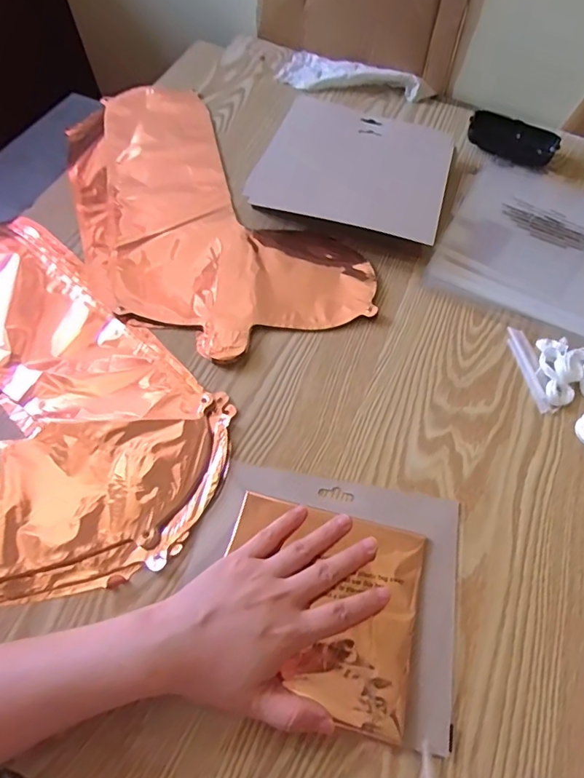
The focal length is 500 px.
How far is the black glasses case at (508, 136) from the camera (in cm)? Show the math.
Endpoints: (468, 125), (554, 156)
Actual size ≈ 11.2 cm
Size in pixels = sqrt((554 - 468)^2 + (156 - 125)^2) = 91 px
Depth = focal length * actual size / size in pixels = 500 * 11.2 / 91 = 61.5 cm
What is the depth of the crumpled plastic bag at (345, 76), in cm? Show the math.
Endpoints: (282, 65), (433, 96)
Actual size ≈ 20.9 cm
Size in pixels = sqrt((433 - 282)^2 + (96 - 65)^2) = 154 px
Depth = focal length * actual size / size in pixels = 500 * 20.9 / 154 = 67.9 cm
